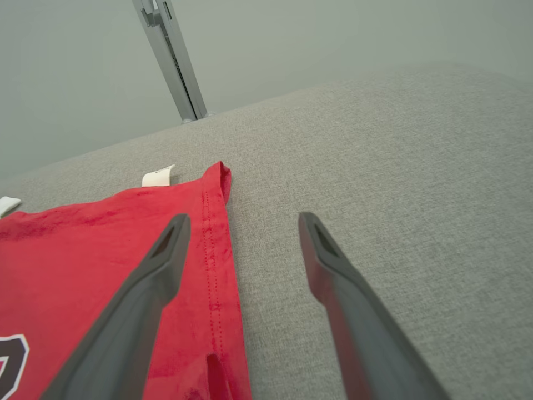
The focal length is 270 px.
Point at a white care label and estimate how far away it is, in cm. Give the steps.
Position in the image: (156, 178)
Endpoints: (141, 185), (169, 175)
Size in the image = √((169 - 141)² + (185 - 175)²) = 30 px
Physical size ≈ 2.9 cm
Depth = focal length × physical size / size in the image = 270 × 2.9 / 30 = 26.1 cm
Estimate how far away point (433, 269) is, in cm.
15.5
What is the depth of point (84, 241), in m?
0.237
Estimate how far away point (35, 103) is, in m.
0.703
